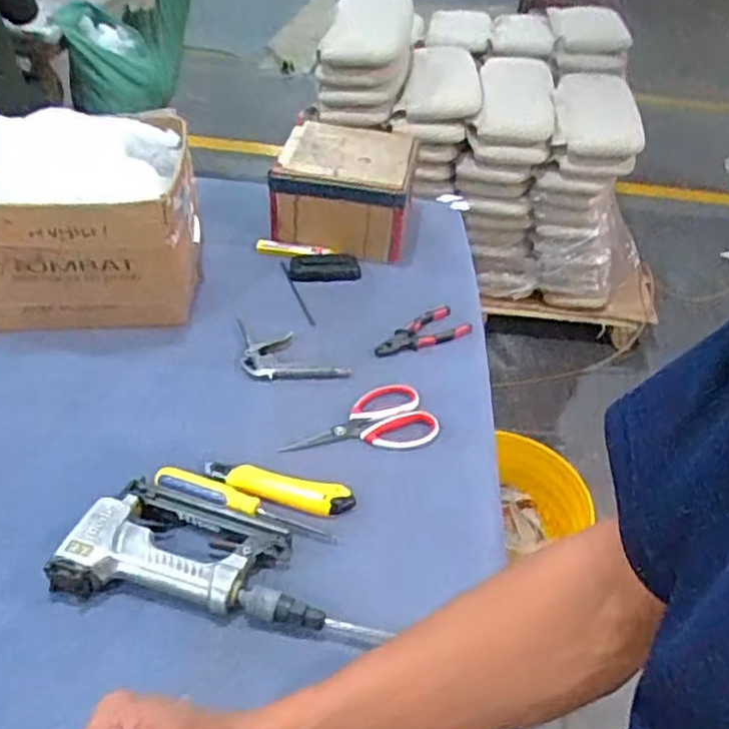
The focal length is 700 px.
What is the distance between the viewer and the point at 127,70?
258.6cm

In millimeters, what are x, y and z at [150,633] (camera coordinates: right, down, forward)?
(-194, 244, 636)

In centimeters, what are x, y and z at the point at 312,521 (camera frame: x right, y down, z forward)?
(-5.4, 16.5, 73.7)

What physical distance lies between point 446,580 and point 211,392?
0.374 m

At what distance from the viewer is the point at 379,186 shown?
108.9 centimetres

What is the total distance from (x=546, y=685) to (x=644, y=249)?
2584mm

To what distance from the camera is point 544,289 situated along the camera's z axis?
6.980ft

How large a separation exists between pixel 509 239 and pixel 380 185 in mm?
1016

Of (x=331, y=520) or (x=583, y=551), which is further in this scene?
(x=331, y=520)

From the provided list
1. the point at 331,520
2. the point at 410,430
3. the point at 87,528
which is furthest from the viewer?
the point at 410,430

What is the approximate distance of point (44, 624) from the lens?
644mm

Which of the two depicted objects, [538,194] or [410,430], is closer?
[410,430]

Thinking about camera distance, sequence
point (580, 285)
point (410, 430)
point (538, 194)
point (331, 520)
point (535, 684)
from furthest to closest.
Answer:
1. point (580, 285)
2. point (538, 194)
3. point (410, 430)
4. point (331, 520)
5. point (535, 684)

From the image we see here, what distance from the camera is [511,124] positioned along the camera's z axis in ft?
5.863

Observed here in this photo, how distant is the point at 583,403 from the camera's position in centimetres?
204.2

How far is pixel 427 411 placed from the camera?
2.899ft

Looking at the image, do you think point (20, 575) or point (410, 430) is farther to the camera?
point (410, 430)

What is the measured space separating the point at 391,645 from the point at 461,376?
1.894 ft

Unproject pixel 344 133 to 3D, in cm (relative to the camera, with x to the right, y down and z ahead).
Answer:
(-3.3, -38.6, 117.1)

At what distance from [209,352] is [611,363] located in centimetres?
160.3

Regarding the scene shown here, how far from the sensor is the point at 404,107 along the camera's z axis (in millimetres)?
1813

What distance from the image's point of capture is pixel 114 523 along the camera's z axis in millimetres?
683

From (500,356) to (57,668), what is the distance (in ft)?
5.553
